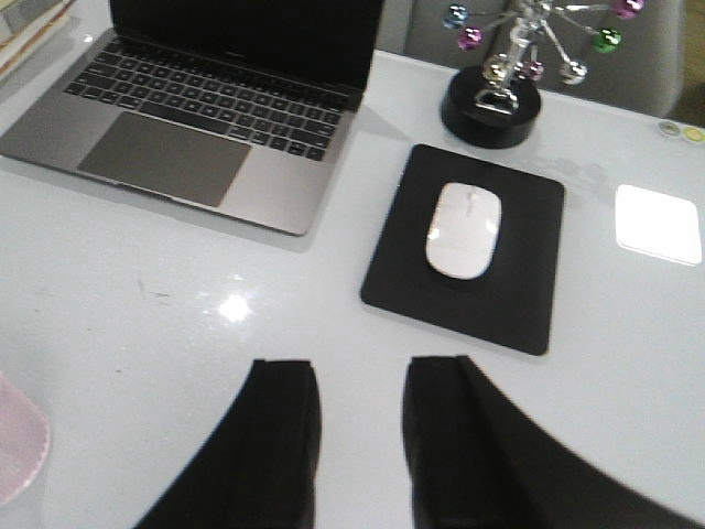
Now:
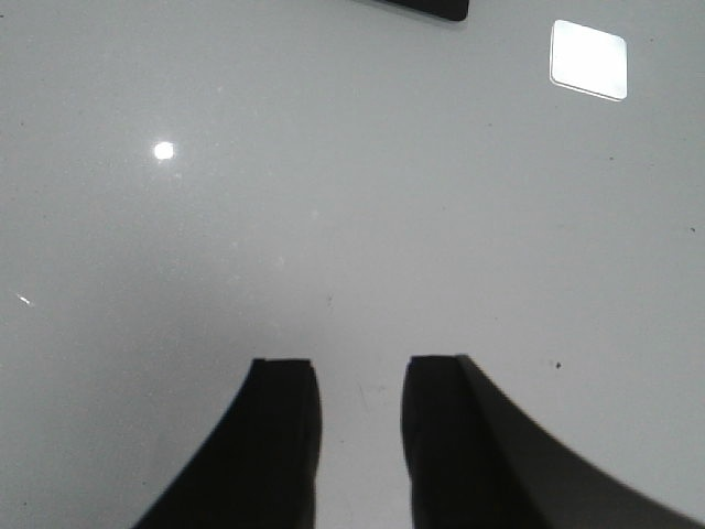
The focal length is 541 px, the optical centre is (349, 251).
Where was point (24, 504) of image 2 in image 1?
out of view
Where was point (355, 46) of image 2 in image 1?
hidden
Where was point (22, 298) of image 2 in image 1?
out of view
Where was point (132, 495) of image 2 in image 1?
out of view
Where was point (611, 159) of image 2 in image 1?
out of view
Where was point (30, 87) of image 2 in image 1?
[137, 452]
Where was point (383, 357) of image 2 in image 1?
out of view
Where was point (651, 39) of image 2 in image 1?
out of view
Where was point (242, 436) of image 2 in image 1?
on the gripper
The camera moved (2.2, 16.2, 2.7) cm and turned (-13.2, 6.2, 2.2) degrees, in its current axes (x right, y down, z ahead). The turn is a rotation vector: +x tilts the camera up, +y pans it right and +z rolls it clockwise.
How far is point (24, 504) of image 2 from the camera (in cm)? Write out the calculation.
In image 1: out of view, so can't triangulate
Depth ≈ 26.5 cm
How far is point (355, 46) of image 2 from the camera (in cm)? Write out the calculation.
In image 1: hidden, so can't triangulate
Depth ≈ 41.4 cm
